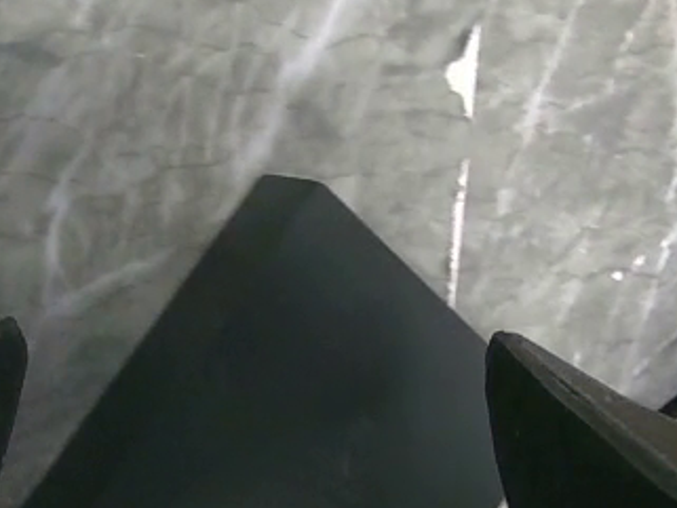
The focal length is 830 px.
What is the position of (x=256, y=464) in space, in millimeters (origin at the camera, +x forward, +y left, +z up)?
(172, 17, -44)

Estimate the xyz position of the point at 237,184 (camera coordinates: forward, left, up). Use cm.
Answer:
(18.8, 2.3, 1.6)

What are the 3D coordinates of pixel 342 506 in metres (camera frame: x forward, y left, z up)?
(0.187, -0.001, -0.057)

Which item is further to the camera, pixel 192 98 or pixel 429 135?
pixel 429 135

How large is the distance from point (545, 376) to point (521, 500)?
0.071 feet

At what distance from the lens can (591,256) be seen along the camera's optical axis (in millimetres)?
259

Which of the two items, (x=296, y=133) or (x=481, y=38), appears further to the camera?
(x=481, y=38)

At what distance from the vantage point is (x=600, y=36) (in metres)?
0.247

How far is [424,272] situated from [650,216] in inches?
3.67

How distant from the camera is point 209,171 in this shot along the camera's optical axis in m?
0.184

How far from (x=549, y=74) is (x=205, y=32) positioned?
0.107 m

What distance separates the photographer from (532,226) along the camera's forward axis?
0.243 metres

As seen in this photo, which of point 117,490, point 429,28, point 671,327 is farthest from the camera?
point 671,327

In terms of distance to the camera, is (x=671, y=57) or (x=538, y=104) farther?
(x=671, y=57)

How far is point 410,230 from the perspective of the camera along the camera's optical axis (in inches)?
8.58

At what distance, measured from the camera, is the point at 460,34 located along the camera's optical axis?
0.218 m

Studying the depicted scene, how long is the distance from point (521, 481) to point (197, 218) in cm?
9.2

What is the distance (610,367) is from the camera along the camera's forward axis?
0.272 metres

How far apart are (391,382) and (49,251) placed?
8.1cm

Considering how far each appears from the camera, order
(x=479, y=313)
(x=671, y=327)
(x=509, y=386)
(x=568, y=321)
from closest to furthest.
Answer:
(x=509, y=386), (x=479, y=313), (x=568, y=321), (x=671, y=327)

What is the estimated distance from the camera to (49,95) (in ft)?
0.531

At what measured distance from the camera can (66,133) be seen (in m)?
0.165

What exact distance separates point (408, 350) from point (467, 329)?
0.060 ft
